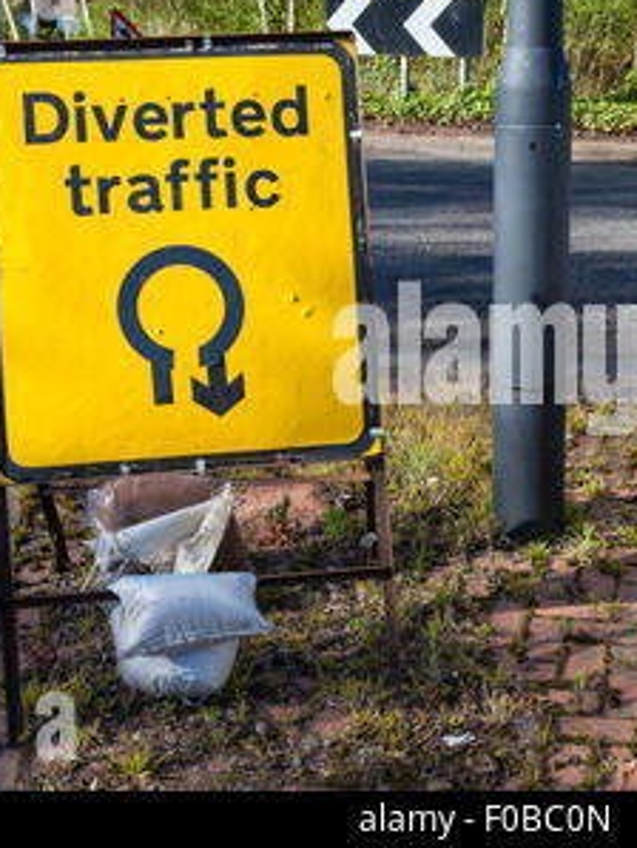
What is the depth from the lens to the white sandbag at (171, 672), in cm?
321.8
